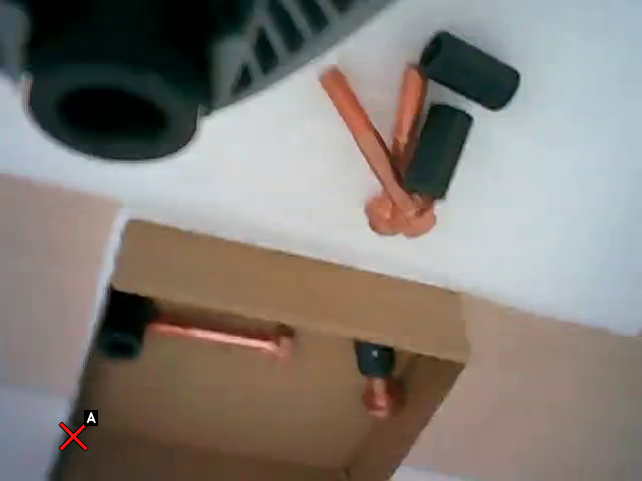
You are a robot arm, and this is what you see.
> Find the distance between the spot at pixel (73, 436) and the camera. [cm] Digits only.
32.5
